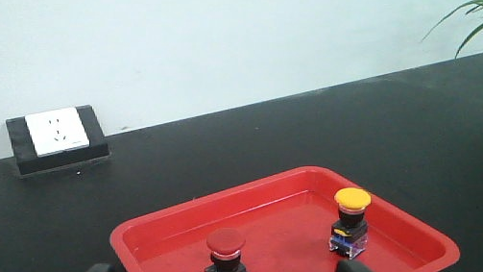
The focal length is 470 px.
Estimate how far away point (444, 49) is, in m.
1.294
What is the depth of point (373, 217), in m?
0.605
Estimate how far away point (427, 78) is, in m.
1.175
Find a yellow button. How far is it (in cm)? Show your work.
Location: (351, 198)
Endpoints: (334, 198), (370, 198)
Span in pixels = 370 − 334 = 36 px
Actual span ≈ 3.8 cm
Depth = focal length × actual span ÷ span in pixels = 470 × 3.8 ÷ 36 = 49.6 cm
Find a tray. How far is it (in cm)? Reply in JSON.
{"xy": [283, 212], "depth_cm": 64.4}
